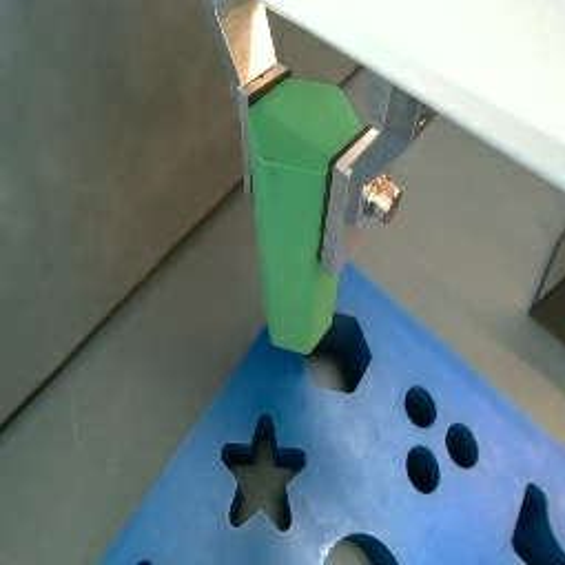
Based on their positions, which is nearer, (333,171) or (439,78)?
(439,78)

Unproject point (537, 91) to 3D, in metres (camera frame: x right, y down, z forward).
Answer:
(0.046, -0.026, 0.063)

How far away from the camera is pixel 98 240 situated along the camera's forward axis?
10.15 inches

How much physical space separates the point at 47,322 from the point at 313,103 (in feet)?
0.724

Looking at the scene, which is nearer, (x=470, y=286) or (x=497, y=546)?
(x=497, y=546)

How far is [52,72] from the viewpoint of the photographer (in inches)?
8.96

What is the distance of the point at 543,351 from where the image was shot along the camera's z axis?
0.918ft

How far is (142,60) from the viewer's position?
26.3 cm

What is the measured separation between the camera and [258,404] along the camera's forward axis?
7.92 inches

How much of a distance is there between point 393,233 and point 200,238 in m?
0.175

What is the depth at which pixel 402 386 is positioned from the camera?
0.209 metres

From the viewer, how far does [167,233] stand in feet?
0.950

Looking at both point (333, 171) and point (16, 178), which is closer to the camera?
point (333, 171)

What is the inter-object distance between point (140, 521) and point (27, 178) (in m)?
0.181

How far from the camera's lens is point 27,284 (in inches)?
9.09

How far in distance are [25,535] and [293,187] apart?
23.5 cm

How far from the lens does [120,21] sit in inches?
9.79

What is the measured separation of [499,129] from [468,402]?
175 mm

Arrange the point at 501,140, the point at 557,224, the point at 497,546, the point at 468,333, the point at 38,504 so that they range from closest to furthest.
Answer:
the point at 501,140
the point at 497,546
the point at 38,504
the point at 468,333
the point at 557,224

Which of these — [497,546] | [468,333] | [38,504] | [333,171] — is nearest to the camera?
[333,171]

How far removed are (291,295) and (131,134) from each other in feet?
0.602

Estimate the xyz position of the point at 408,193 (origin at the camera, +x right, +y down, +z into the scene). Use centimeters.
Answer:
(12.4, -6.5, 34.1)

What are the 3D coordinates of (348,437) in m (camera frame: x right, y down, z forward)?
(0.037, 0.066, 0.196)
